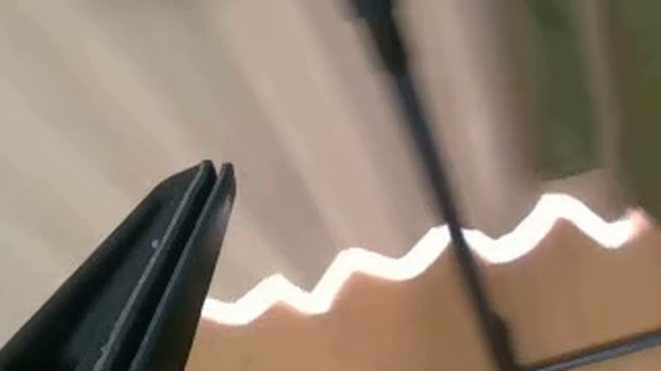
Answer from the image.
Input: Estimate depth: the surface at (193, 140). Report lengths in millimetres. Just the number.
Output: 860
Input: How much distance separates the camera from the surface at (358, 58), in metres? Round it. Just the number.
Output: 0.79
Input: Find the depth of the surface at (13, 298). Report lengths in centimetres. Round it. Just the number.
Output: 107
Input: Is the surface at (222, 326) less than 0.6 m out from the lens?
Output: No
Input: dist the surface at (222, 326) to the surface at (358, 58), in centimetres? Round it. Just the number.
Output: 60
